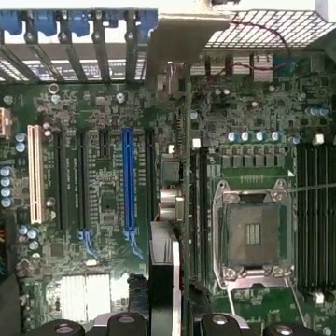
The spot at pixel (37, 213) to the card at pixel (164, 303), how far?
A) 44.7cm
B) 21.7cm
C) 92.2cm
B) 21.7cm
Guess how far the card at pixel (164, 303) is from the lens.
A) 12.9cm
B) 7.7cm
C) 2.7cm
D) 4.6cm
A) 12.9cm
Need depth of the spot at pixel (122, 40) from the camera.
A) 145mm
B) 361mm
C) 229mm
C) 229mm
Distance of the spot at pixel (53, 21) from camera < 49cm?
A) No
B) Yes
B) Yes
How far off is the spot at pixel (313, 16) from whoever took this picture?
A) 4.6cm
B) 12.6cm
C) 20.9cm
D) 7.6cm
C) 20.9cm
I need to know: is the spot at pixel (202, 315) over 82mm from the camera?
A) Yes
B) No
A) Yes
